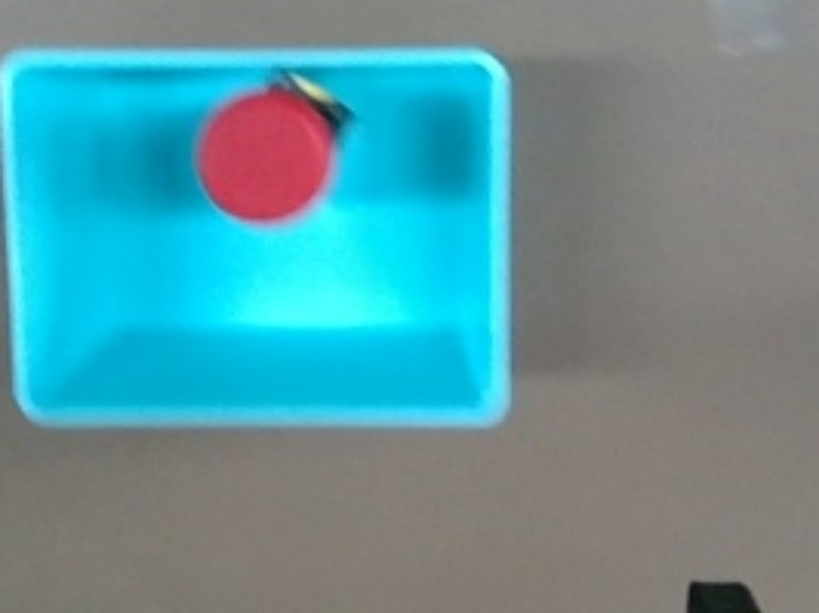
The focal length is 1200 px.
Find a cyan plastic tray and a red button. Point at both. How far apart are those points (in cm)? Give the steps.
Cyan plastic tray: pixel (177, 312), depth ≈ 41.3 cm
Red button: pixel (266, 152), depth ≈ 33.2 cm
Offset in the image plane ≈ 6.8 cm
Depth offset = 41.3 − 33.2 = 8.1 cm
Total distance = √(offset in the image plane² + depth offset²) = √(6.8² + 8.1²) = 10.6 cm
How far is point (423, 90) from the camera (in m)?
0.40
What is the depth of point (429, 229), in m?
0.41
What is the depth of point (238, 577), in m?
0.42
